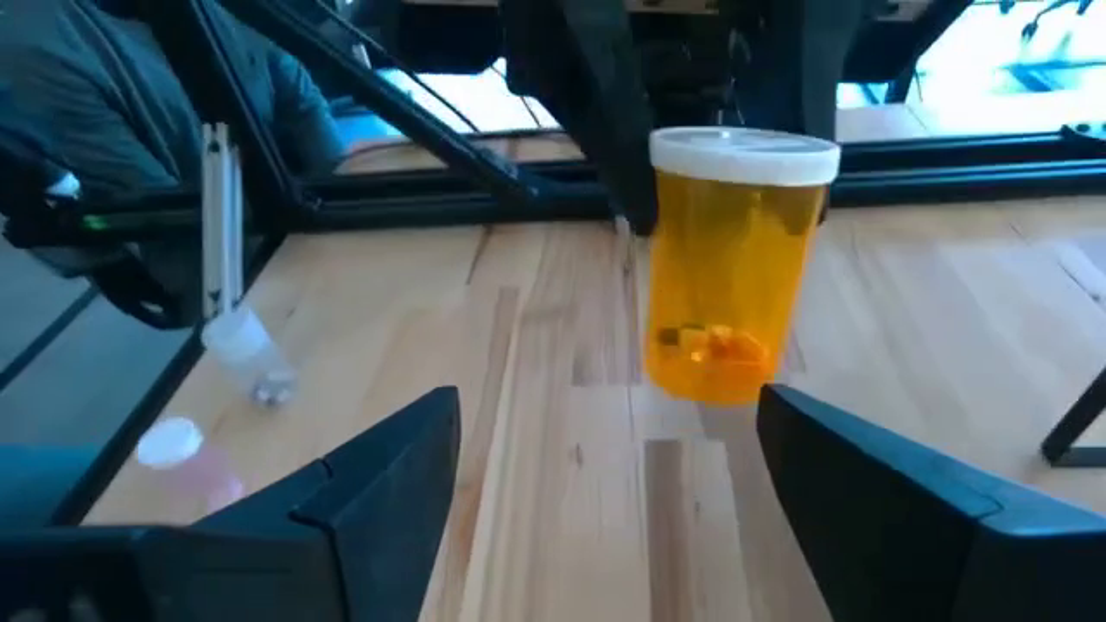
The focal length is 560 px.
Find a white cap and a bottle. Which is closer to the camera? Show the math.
White cap: pixel (719, 154), depth ~ 12.1 cm
Bottle: pixel (235, 337), depth ~ 32.9 cm
Comparison: 12.1 < 32.9
Closer: white cap
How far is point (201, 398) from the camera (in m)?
0.373
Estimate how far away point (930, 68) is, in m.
2.596
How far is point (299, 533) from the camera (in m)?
0.055
